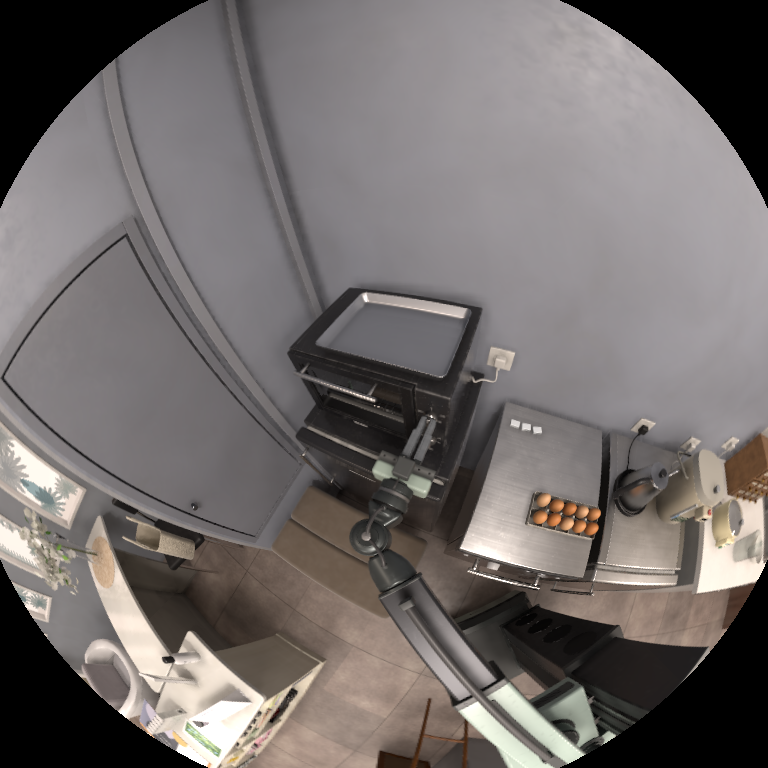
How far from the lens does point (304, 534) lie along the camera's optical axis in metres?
0.95

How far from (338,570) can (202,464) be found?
2.211ft

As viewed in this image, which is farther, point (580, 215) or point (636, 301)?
point (636, 301)

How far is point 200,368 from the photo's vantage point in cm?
56.6

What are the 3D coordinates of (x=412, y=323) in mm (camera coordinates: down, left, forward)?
(-153, -72, 628)

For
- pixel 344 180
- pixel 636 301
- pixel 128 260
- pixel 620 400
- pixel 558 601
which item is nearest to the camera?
pixel 128 260

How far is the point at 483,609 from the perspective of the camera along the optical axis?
34.49 inches

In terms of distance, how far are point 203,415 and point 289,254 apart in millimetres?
580

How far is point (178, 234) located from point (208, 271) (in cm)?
13.8

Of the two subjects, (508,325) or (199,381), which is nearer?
(199,381)

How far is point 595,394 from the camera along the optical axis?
2.172 feet

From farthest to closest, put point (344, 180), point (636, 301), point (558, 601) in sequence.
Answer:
point (558, 601), point (344, 180), point (636, 301)

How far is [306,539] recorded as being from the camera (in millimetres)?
936

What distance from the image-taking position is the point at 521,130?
10.74 inches

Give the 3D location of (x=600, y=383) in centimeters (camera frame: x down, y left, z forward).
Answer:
(-0.2, -71.0, 62.3)

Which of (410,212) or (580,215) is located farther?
(410,212)

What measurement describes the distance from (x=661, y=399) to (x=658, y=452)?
0.33 m

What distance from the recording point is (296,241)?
71.7 centimetres

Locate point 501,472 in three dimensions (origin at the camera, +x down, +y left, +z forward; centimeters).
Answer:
(29.1, -38.7, 74.3)

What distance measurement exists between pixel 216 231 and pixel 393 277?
1.777 ft

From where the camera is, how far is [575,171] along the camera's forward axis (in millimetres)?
281

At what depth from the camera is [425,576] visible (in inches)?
45.37

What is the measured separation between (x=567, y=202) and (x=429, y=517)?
106.4cm
